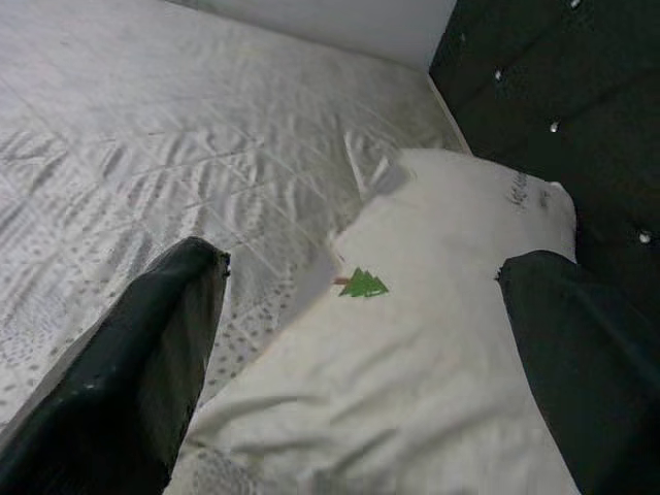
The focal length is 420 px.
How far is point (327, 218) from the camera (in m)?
0.690
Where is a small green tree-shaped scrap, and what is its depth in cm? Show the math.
Location: (362, 284)
Edge pixels: (333, 282), (384, 282)
Size in pixels = 384 - 333 = 51 px
Real size ≈ 5.2 cm
Depth = focal length × real size / size in pixels = 420 × 5.2 / 51 = 42.8 cm
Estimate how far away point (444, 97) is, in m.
1.183
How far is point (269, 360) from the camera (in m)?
0.384
